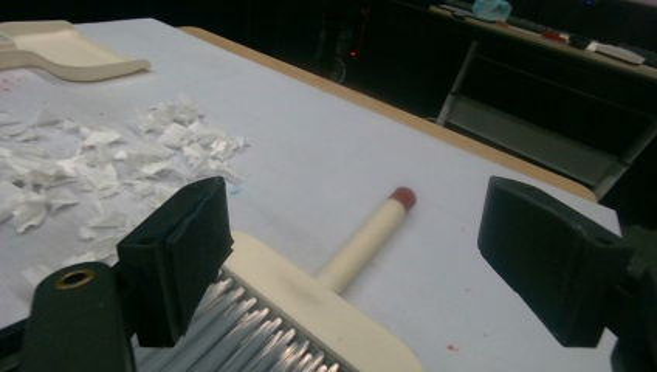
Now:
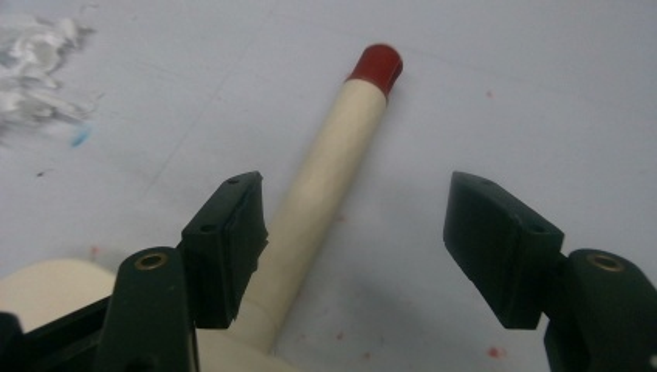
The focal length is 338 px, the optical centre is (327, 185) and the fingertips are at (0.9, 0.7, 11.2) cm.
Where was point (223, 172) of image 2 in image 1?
[311, 227]
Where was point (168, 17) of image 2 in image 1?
[290, 149]
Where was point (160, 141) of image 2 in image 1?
[278, 204]
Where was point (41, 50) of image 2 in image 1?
[227, 147]
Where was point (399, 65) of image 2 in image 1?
[414, 200]
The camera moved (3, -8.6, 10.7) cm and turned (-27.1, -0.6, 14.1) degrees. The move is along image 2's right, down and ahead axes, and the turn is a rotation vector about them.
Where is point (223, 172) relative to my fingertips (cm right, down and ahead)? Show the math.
Match in image 1: (311, 227)
Lens distortion: small
Corrected for the turn = (311, 227) rotated by (27.1, 0.6, -14.1) degrees = (304, 66)
Disparity in y = 66 - 172 = -106 px
Pixels from centre = 66 - 185 = -119 px
Depth = (focal length * move down - pixels from centre * move ahead) / disparity = (338 * (-8.6) - (-119) * 10.7) / (-106) = (-2906.8 - (-1273.3)) / (-106) = -1633.5 / (-106) = 15.4 cm
Right of the camera = (x - centre x) * depth / focal length = (223 - 327) * 15.4 / 338 = -4.7 cm
Down from the camera = (y - centre y) * depth / focal length = (172 - 185) * 15.4 / 338 = -0.6 cm
From the fingertips = (right, down, depth) - fingertips = (-4.7, -0.6, 15.4) - (0.9, 0.7, 11.2) = (-5.6, -1.3, 4.2) cm
Is that point where the fingertips would close? no
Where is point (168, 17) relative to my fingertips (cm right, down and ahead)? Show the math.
Match in image 1: (290, 149)
Lens distortion: small
Corrected for the turn = (290, 149) rotated by (27.1, 0.6, -14.1) degrees = (256, -21)
Disparity in x = 256 - 168 = 88 px
Pixels from centre = 256 - 327 = -71 px
Depth = (focal length * move right - pixels from centre * move ahead) / disparity = (338 * 3 - (-71) * 10.7) / 88 = (1014 - (-759.7)) / 88 = 1773.7 / 88 = 20.2 cm
Right of the camera: about -9.6 cm
Down from the camera: about -10.2 cm
From the fingertips = (right, down, depth) - fingertips = (-9.6, -10.2, 20.2) - (0.9, 0.7, 11.2) = (-10.5, -10.9, 9.0) cm
Is that point where the fingertips would close? no
